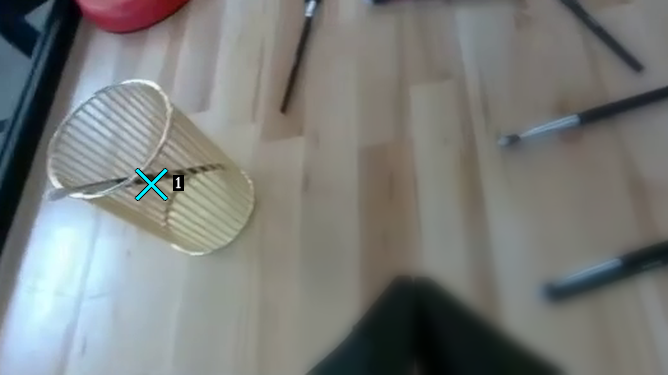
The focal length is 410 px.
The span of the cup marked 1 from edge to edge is 8 centimeters.
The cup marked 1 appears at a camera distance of 23 centimeters.
